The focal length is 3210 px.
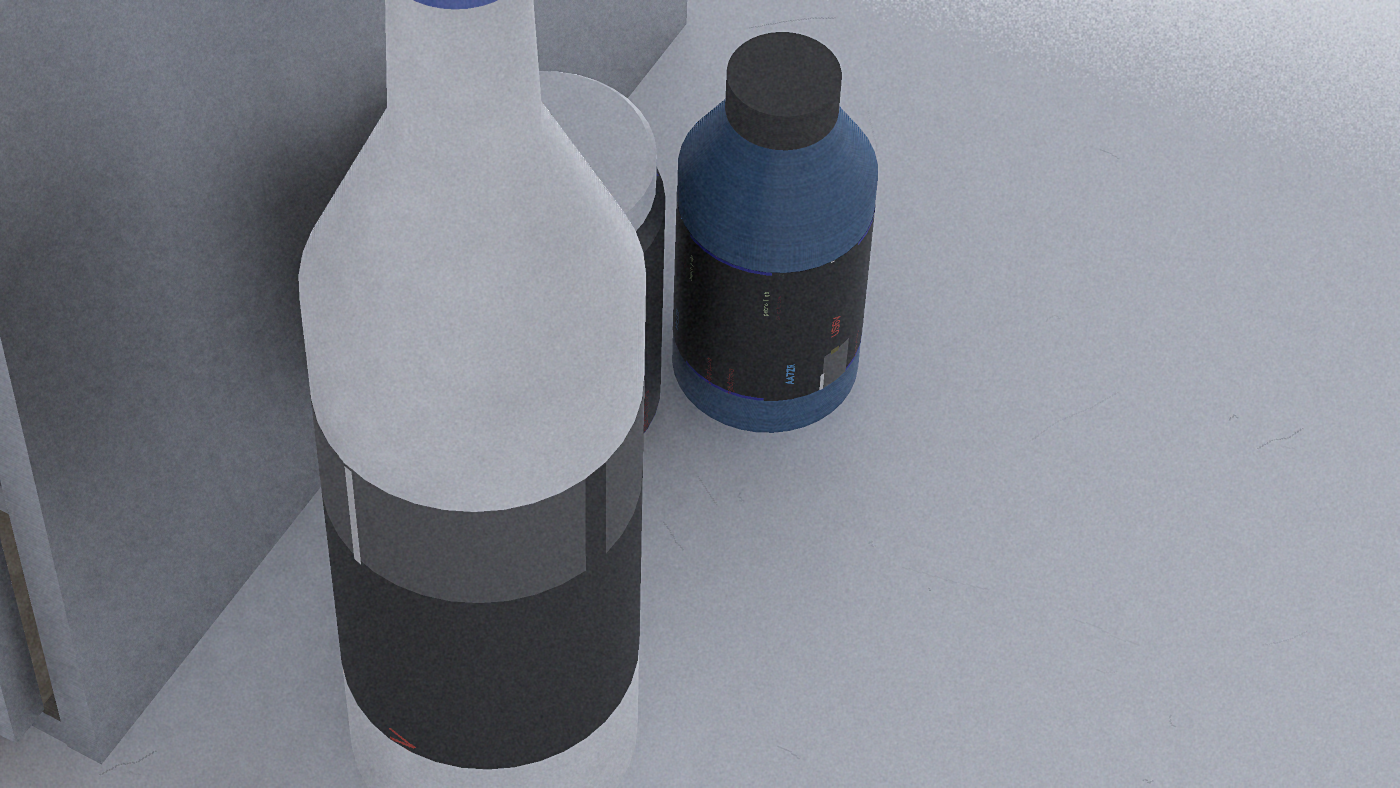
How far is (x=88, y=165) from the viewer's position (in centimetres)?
70.1

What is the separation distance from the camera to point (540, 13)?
2.942 feet

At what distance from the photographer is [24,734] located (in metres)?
0.844

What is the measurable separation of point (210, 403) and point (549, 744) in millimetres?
121

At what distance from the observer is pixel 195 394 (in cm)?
79.8

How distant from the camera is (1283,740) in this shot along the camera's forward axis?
85.3cm

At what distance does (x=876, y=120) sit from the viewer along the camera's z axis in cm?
98.5

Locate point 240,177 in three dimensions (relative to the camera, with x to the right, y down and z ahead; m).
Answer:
(-0.110, -0.052, 0.770)

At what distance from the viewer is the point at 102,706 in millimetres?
825

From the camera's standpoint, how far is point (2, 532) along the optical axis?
78.0 cm

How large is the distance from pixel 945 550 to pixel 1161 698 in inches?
2.88

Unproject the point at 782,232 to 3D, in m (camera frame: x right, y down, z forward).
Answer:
(0.022, -0.042, 0.844)

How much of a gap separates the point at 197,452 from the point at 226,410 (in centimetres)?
1.4

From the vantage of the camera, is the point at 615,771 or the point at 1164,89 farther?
the point at 1164,89

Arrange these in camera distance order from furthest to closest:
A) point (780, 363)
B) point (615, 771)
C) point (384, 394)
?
1. point (780, 363)
2. point (615, 771)
3. point (384, 394)

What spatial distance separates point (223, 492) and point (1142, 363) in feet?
0.890

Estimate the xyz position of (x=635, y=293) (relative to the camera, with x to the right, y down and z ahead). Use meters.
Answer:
(-0.014, -0.022, 0.696)

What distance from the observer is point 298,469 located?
34.49 inches

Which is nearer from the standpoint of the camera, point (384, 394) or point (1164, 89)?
point (384, 394)

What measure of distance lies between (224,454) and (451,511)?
0.138 meters

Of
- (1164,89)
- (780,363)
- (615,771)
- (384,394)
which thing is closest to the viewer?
(384,394)

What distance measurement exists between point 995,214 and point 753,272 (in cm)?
13.3

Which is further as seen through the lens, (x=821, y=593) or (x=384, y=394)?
(x=821, y=593)
